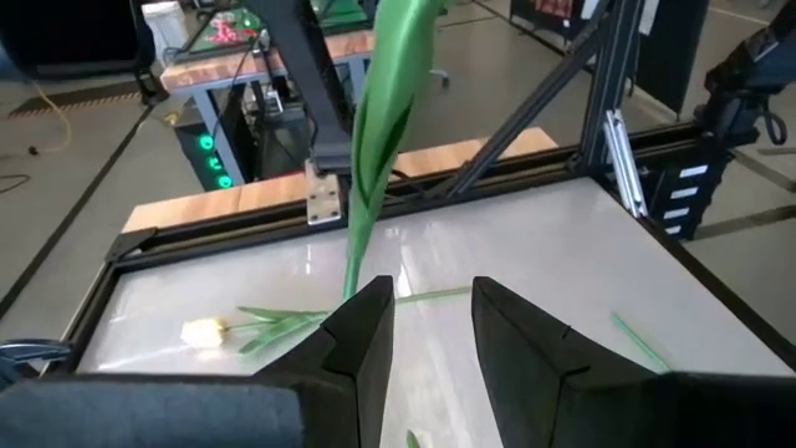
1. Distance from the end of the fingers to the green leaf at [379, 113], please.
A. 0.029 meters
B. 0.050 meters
B. 0.050 meters
